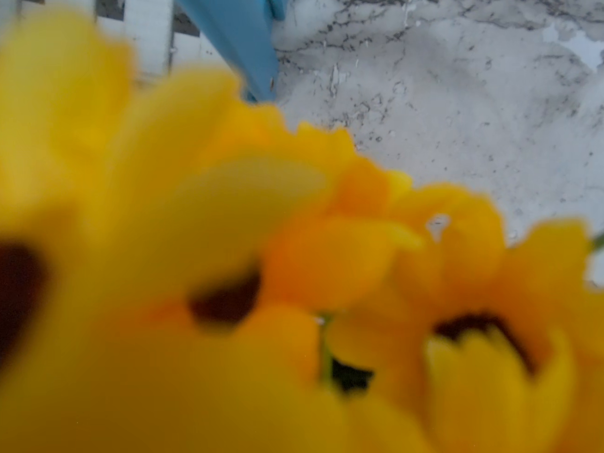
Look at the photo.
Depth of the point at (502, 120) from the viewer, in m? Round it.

0.15 metres.

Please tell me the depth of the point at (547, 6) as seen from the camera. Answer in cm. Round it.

14 centimetres.

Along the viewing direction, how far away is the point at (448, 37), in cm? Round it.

14 centimetres.

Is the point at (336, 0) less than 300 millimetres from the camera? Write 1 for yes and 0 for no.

1

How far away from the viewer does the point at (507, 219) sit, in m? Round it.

0.15 metres.

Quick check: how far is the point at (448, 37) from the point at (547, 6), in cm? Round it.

5 centimetres.

